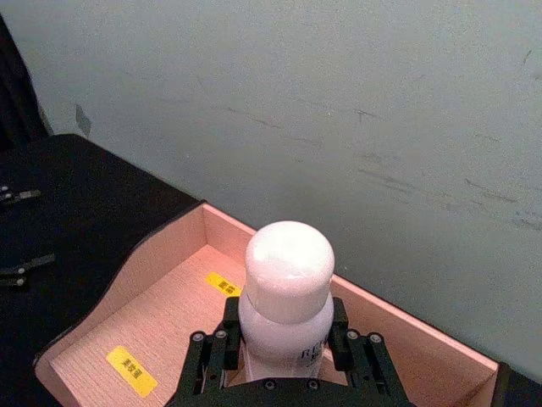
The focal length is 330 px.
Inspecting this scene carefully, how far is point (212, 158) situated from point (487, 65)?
13.78 inches

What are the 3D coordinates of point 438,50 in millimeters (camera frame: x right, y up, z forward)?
(129, 116, 251)

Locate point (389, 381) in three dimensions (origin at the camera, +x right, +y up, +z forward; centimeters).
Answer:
(4.2, -6.1, 11.4)

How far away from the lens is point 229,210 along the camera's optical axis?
0.53 metres

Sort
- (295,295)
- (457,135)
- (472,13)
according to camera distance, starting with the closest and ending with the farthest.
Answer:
(295,295) < (472,13) < (457,135)

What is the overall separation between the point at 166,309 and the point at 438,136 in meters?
0.28

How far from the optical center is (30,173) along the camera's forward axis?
2.058ft

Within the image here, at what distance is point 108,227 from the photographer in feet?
1.67

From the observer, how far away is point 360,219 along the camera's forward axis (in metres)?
0.38

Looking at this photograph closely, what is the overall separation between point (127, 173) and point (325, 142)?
42.7 cm

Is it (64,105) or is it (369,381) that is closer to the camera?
(369,381)

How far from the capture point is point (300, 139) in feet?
1.23

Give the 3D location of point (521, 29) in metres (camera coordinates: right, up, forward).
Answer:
(0.166, 0.115, 0.218)

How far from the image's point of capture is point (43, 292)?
411 millimetres

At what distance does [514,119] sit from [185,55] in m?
0.36

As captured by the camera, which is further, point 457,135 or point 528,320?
point 528,320

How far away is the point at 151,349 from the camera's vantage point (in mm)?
269

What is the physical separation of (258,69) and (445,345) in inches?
12.11

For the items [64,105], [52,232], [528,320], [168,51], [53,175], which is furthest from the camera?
[64,105]

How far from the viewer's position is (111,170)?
639mm

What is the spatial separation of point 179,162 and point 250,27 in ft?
0.90

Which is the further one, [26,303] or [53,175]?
[53,175]

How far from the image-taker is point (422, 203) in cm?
32.2
